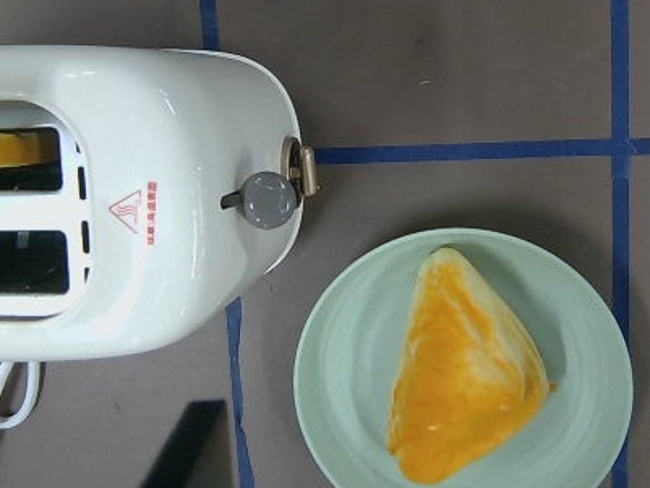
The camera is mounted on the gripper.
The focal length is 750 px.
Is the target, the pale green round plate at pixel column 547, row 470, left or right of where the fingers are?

Right

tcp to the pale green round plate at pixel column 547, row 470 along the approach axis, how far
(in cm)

28.2 centimetres

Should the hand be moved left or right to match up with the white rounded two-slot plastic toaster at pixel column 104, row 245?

Left

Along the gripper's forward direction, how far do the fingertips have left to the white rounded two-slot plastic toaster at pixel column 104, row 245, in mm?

137 millimetres

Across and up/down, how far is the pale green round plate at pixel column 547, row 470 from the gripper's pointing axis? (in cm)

Right: 7.8 centimetres / down: 17.6 centimetres

